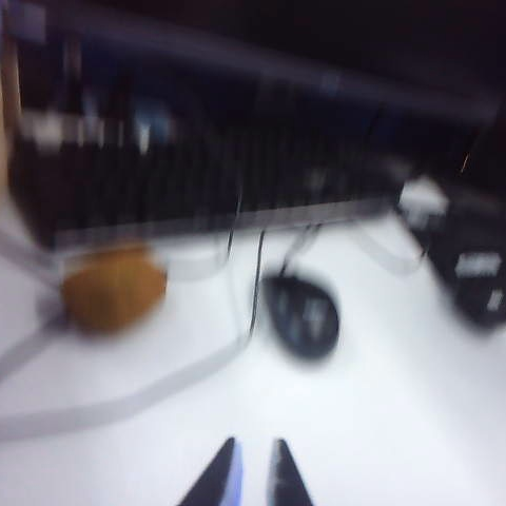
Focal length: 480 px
Query: Does the TCP fall short of the mouse at pixel (302, 310) after 20 centimetres along its heading?
Result: Yep.
